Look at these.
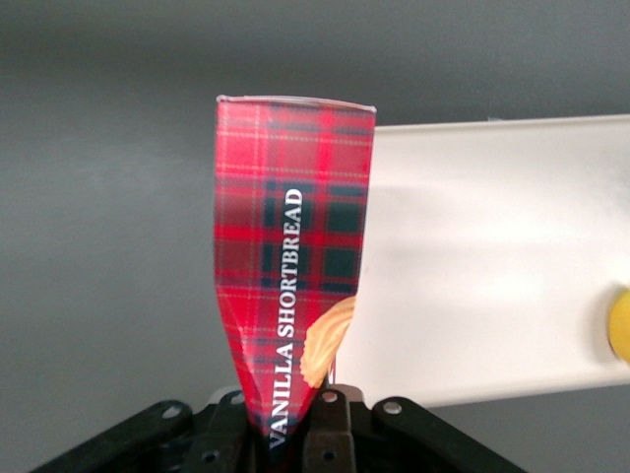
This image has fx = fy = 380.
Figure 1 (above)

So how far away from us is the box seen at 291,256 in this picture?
101 mm

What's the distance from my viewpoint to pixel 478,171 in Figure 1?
362 mm

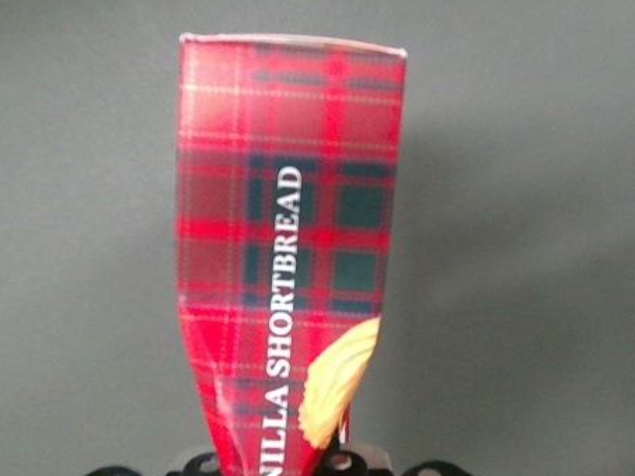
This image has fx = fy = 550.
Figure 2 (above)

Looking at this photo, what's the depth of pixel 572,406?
332 mm

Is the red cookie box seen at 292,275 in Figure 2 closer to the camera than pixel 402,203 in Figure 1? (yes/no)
yes

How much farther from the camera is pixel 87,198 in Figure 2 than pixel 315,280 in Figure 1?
233 mm

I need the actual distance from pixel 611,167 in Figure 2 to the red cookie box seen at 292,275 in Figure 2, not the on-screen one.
273 mm

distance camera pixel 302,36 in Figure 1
334 mm

